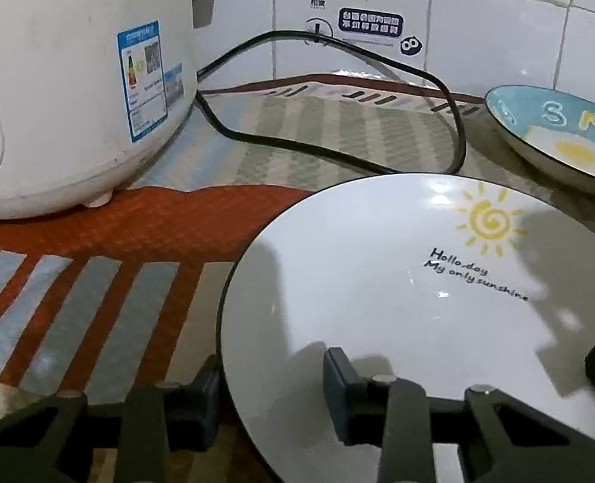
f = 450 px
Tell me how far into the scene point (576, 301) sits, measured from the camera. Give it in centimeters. 18.6 cm
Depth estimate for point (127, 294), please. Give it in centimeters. 20.8 cm
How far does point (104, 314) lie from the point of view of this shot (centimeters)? 19.8 cm
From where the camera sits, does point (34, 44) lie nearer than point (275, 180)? yes
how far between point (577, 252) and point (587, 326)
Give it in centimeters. 4.0 cm
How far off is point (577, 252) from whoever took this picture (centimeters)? 19.8 cm
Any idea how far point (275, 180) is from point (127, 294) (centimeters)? 12.3 cm
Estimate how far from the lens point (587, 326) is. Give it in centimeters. 17.6 cm
